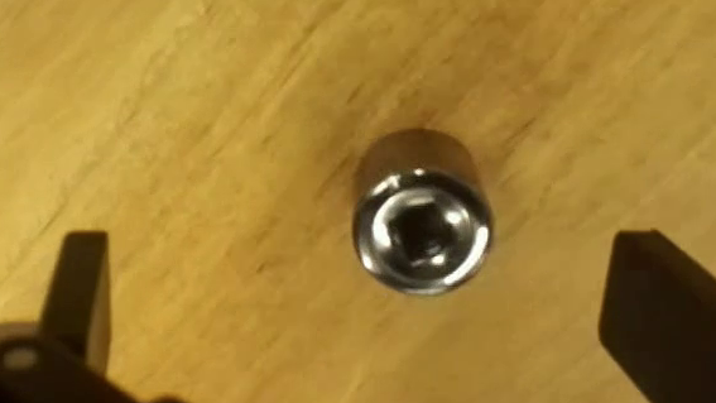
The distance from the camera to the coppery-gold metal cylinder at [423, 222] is 19.5 cm.
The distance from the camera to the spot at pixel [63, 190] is 22.1 cm.
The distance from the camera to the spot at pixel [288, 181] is 21.9 cm.
